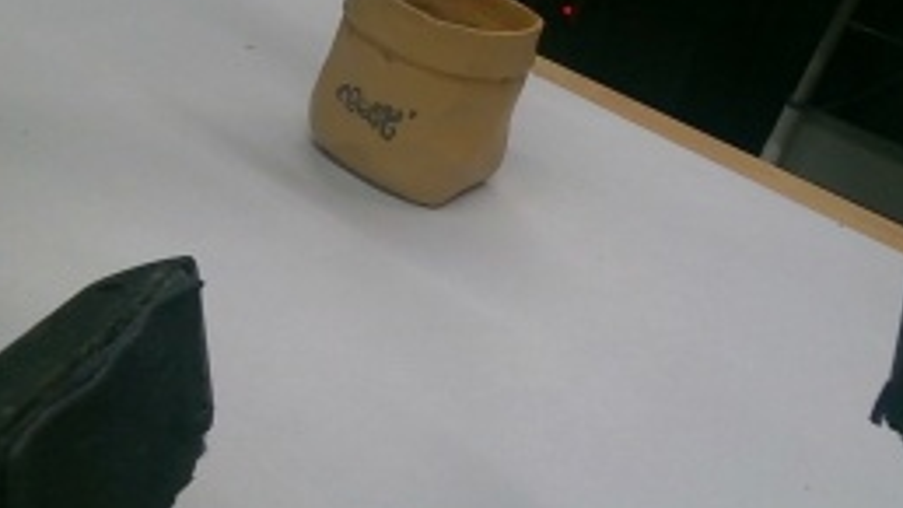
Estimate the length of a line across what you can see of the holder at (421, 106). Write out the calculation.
Real span ≈ 7.7 cm
Edges: (332, 44), (526, 74)
Span in the image = √((526 − 332)² + (74 − 44)²) = 196 px
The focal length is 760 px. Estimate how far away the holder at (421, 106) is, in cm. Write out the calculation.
Depth = focal length × real span ÷ span in the image = 760 × 7.7 ÷ 196 = 29.9 cm
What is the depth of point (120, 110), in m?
0.315
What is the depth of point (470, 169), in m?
0.312
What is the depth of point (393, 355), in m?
0.233
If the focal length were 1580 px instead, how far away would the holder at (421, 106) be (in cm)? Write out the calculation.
Depth = focal length × real span ÷ span in the image = 1580 × 7.7 ÷ 196 = 62.1 cm
